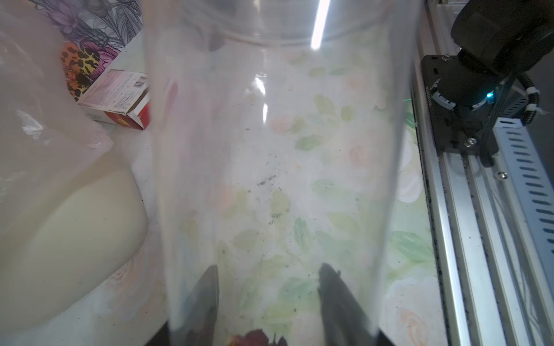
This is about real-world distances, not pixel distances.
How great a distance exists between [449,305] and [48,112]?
0.395m

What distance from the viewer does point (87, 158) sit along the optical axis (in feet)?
0.547

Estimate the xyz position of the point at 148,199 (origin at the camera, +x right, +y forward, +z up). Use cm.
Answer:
(-19.2, 30.6, -4.8)

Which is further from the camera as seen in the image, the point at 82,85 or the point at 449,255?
the point at 82,85

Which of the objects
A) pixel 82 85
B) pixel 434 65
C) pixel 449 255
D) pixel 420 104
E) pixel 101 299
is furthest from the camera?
pixel 82 85

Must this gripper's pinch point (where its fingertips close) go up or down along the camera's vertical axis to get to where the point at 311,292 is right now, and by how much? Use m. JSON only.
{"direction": "down", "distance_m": 0.083}

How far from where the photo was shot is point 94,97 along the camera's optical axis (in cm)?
37.6

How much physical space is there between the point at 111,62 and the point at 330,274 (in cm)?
72.0

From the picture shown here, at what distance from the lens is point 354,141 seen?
0.301 meters

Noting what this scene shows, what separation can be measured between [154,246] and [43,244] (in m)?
0.118

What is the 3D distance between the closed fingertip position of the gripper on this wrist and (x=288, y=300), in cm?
15.6

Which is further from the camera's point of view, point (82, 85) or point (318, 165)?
point (82, 85)

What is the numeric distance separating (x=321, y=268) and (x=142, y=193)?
0.288m

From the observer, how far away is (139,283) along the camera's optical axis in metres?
0.247

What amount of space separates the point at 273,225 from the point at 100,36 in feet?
2.153

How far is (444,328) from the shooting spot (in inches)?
7.68

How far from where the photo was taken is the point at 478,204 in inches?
9.66

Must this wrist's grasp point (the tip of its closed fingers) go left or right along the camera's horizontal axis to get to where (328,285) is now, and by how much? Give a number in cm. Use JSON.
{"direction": "right", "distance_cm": 2.4}

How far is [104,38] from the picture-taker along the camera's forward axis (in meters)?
0.523

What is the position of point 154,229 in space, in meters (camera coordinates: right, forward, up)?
(-0.168, 0.279, -0.083)

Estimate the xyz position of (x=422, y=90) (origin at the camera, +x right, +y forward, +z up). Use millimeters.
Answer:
(259, 331, 122)

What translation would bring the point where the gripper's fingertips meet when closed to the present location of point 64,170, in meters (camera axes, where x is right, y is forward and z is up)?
(-0.158, 0.053, 0.048)

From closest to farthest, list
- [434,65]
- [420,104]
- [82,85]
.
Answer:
[420,104] → [434,65] → [82,85]

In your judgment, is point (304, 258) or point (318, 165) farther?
point (318, 165)

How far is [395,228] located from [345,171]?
3.54 inches

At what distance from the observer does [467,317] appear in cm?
19.8

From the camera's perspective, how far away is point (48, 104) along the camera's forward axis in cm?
14.5
